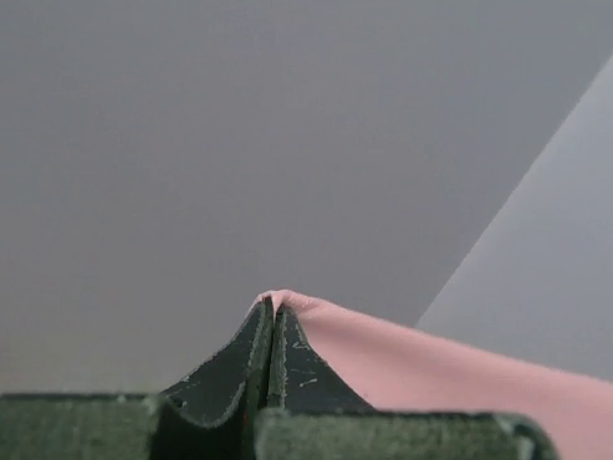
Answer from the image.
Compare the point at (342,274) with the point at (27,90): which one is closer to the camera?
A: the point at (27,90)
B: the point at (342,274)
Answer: A
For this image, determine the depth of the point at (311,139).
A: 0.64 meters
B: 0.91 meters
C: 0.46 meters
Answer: A
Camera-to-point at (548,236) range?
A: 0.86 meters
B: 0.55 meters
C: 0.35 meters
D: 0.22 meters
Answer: A
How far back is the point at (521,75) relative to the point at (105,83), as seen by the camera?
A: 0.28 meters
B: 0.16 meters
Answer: A
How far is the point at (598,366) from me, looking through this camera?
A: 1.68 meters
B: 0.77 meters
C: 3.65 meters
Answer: B
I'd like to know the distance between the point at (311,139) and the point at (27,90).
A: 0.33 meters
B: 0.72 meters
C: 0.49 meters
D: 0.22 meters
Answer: A
